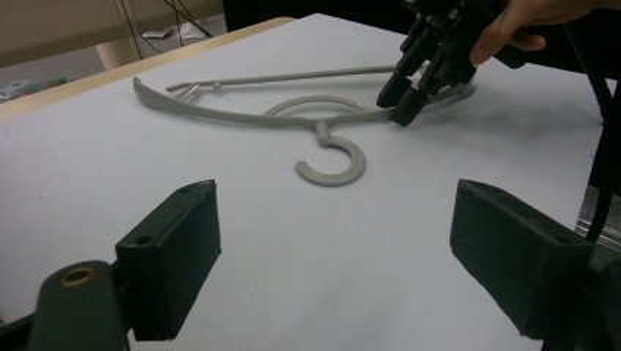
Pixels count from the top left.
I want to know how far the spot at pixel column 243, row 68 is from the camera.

approx. 44.9 centimeters

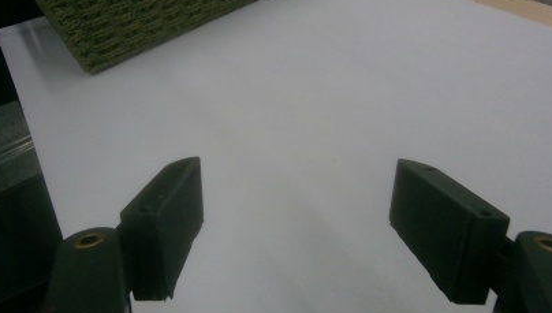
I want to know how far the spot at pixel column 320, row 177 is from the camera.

approx. 22.9 centimeters

